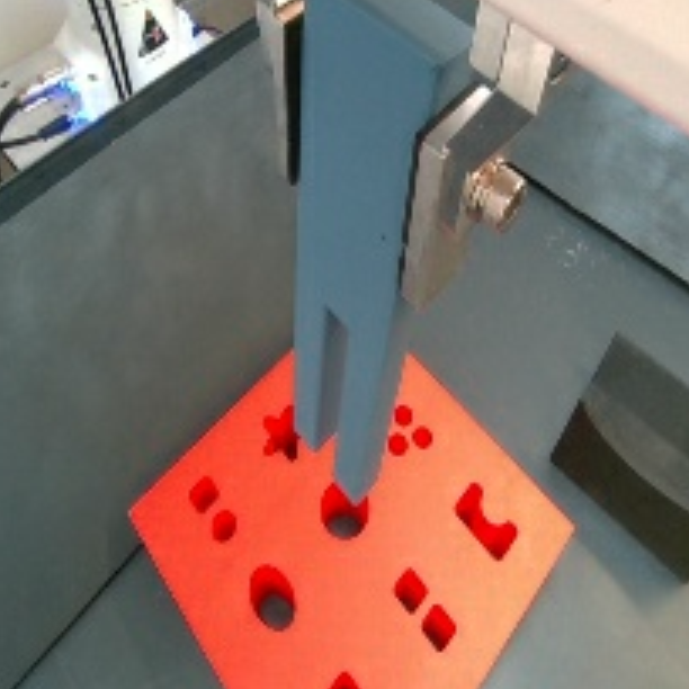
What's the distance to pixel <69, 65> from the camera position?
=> ~58.4 cm
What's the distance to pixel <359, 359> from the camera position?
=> ~17.6 cm
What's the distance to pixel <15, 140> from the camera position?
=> ~60.3 cm
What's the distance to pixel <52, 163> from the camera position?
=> ~39.2 cm
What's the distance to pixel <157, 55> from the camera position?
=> ~55.9 cm
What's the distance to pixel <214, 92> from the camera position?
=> ~44.2 cm
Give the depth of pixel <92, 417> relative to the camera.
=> ~39.6 cm
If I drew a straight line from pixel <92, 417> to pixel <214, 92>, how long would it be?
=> ~22.2 cm
